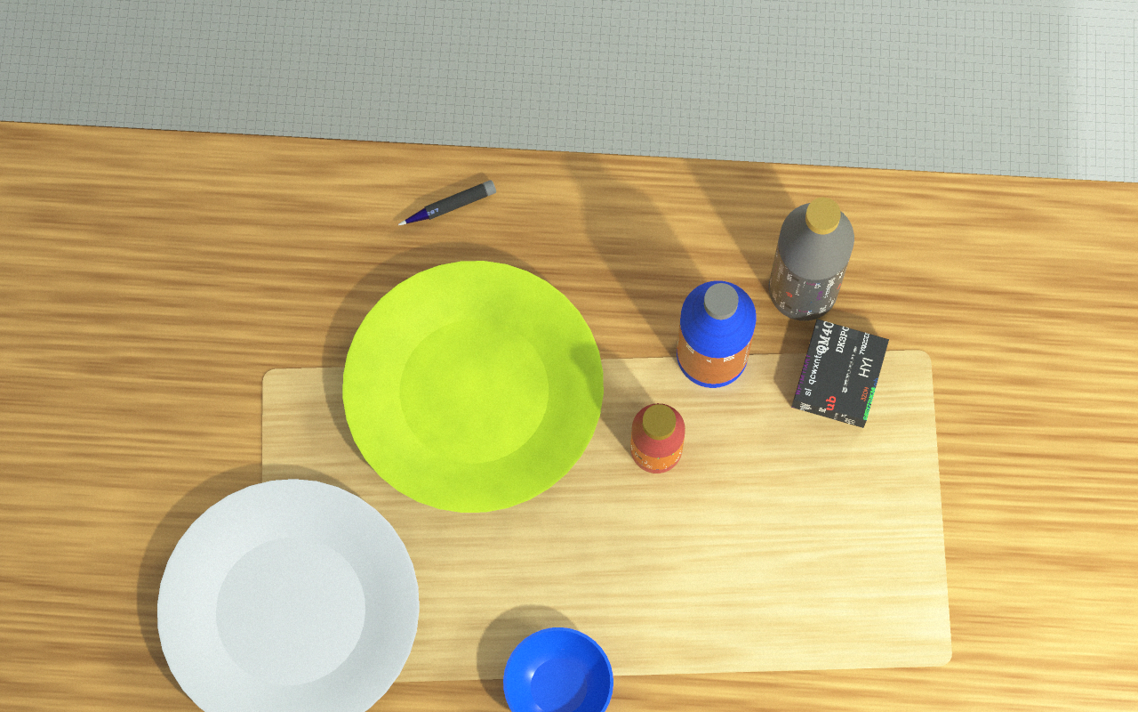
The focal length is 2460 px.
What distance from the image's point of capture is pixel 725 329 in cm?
219.5

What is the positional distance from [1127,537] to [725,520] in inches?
14.74

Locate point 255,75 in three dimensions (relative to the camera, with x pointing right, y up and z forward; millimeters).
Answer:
(-428, 383, 3356)

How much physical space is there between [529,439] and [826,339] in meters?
0.294

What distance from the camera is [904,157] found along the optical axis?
3.315 meters

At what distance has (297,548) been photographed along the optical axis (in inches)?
89.94

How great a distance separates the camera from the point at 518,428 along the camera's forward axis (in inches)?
91.12

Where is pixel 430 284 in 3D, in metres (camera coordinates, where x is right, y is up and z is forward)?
(-0.131, 0.068, 2.338)

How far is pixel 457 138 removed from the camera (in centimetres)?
332.8

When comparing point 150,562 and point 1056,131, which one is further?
point 1056,131

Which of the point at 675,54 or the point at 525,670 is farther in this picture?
the point at 675,54

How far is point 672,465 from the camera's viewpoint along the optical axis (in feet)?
7.523

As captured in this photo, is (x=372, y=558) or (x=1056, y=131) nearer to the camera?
(x=372, y=558)

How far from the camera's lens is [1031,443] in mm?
2311

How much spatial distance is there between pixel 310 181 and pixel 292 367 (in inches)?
7.40

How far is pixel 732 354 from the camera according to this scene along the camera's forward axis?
7.306 ft

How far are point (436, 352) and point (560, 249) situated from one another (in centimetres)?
15.7

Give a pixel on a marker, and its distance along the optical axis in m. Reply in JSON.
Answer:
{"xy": [452, 202], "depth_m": 2.369}
